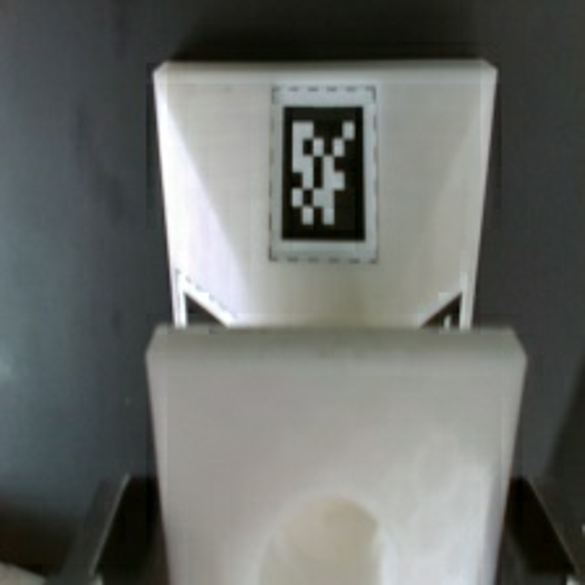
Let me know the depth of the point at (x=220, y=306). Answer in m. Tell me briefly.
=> The distance between the lens and the point at (x=220, y=306) is 0.094 m.
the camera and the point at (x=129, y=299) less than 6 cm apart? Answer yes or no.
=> No
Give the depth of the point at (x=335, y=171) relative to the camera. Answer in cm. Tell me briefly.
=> Seen from the camera, the point at (x=335, y=171) lies at a depth of 8.9 cm.
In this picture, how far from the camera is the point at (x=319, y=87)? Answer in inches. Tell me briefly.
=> The distance from the camera to the point at (x=319, y=87) is 3.5 in.
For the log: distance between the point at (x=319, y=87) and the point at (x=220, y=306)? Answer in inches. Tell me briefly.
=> The estimated distance from the point at (x=220, y=306) to the point at (x=319, y=87) is 1.4 in.
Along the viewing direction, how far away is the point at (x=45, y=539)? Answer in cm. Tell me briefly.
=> The point at (x=45, y=539) is at a depth of 15.3 cm.
